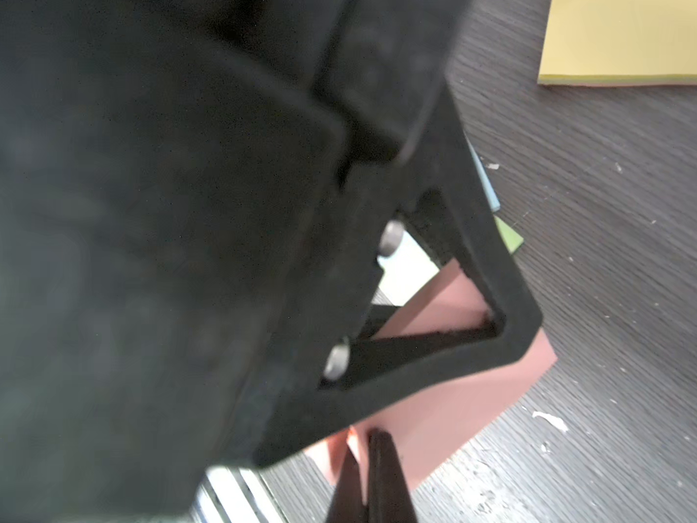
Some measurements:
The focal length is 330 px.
Q: Check whether the yellow sheet at (635, 28) lies right of the TCP. Answer yes or no.
A: yes
Q: Teleop check — nudging the hand 5.4 cm forward, would it still be short of the yellow sheet at (635, 28)? Answer yes or no.
A: yes
Q: Vertically, in the gripper's view, how far is the yellow sheet at (635, 28) from the jaws' center line? Reply in plain English.
A: 11 cm up.
